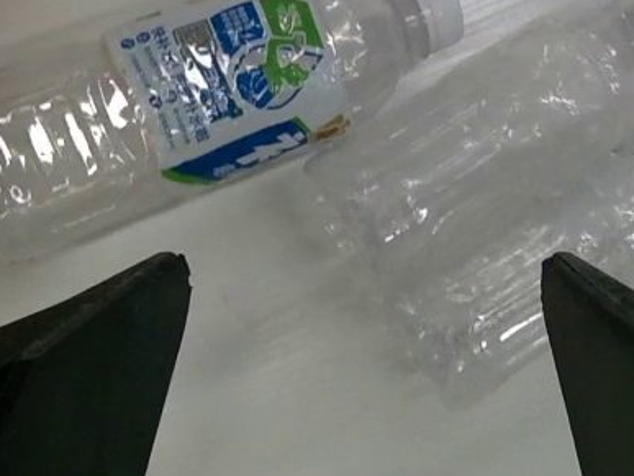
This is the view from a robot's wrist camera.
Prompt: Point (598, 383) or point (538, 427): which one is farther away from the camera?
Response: point (538, 427)

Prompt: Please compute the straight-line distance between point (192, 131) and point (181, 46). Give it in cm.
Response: 2.9 cm

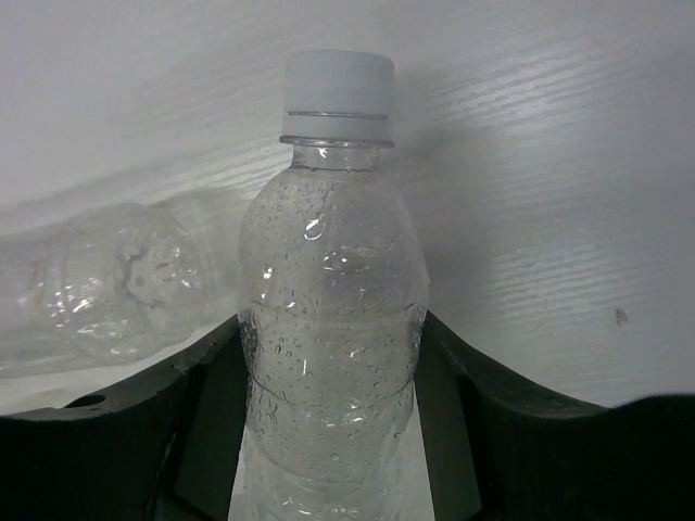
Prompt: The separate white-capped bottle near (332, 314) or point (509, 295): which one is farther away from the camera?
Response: point (509, 295)

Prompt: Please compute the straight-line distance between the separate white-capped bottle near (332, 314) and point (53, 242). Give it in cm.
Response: 17.7 cm

